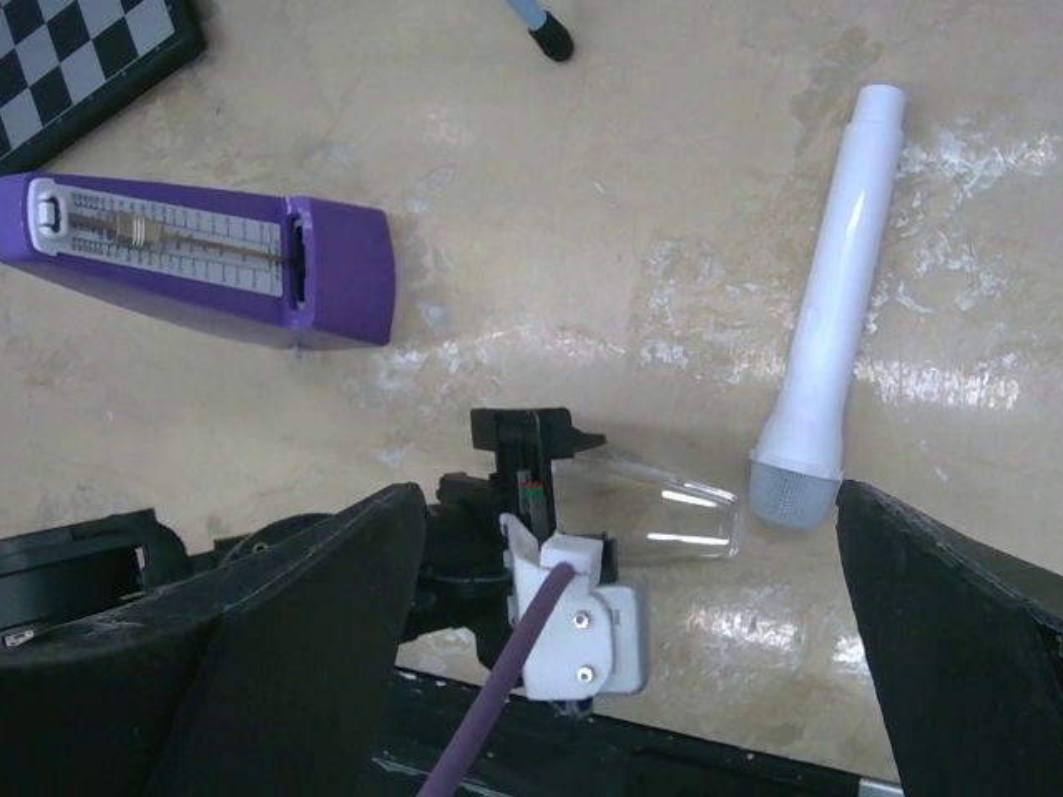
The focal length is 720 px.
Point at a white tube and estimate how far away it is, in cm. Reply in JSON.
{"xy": [832, 283], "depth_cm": 37.1}
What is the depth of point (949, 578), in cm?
9.6
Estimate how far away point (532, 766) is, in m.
0.455
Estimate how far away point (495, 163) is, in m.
0.463
